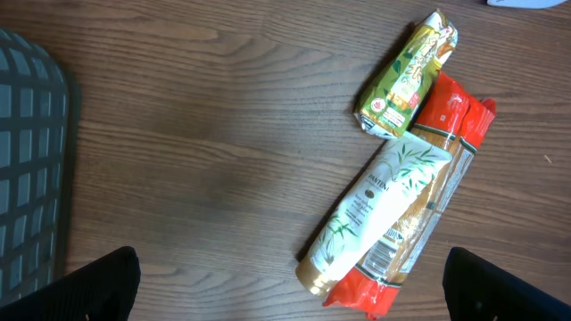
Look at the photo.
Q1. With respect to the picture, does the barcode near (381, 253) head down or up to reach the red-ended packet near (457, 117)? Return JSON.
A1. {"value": "up"}

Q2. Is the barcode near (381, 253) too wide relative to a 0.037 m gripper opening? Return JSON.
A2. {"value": false}

